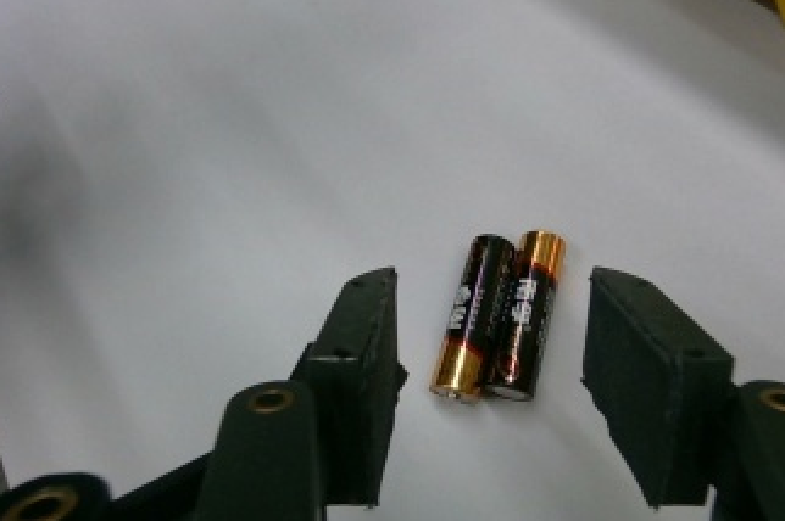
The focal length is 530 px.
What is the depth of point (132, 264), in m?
0.188
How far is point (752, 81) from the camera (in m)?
0.191
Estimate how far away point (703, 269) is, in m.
0.159
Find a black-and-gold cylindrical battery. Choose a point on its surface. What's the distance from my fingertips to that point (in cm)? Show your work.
Where the fingertips would meet: pixel (489, 308), depth: about 11.2 cm
Black-and-gold cylindrical battery: pixel (469, 344), depth: about 14.4 cm
Ahead = object depth - fingertip depth = 14.4 - 11.2 = 3.2 cm
Right of the fingertips: about -0.3 cm
Down from the fingertips: about 1.2 cm
Distance = sqrt(ahead^2 + right^2 + down^2) = sqrt(3.2^2 + (-0.3)^2 + 1.2^2) = 3.4 cm
